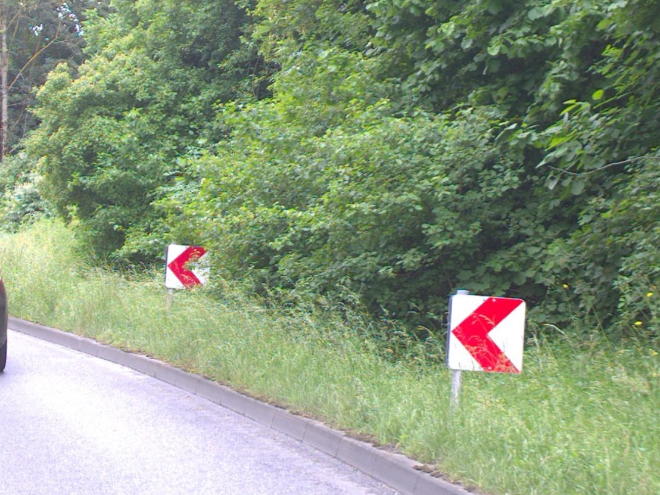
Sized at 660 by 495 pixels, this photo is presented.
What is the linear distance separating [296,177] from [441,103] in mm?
1668

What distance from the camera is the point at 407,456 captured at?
12.7 metres

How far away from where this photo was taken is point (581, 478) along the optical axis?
9.88 meters

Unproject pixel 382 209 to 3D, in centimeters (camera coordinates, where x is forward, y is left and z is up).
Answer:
(1775, -46, 33)

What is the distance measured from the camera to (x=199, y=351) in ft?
65.5

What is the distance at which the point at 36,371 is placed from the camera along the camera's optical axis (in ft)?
68.1

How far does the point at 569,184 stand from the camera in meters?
18.2

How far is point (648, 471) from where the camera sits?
9021 mm

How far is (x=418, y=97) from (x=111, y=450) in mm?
7028

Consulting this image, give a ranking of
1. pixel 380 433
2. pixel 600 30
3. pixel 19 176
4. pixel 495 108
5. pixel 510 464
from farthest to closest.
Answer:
pixel 19 176
pixel 495 108
pixel 600 30
pixel 380 433
pixel 510 464

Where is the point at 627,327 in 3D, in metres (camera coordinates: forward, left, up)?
(17.29, -2.51, -0.68)

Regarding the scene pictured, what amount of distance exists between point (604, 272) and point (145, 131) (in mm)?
15647

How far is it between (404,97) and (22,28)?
47.4m

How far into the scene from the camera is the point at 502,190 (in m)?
17.6

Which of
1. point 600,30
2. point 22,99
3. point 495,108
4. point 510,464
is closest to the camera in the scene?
point 510,464

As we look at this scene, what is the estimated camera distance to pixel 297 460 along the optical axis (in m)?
13.7

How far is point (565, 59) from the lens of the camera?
18258 millimetres

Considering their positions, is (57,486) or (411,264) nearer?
(57,486)

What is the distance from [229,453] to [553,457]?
3.63m

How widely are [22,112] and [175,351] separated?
4558cm

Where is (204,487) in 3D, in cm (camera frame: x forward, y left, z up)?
(1224, 75, -143)

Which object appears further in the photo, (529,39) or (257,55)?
(257,55)

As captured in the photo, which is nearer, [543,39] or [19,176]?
[543,39]
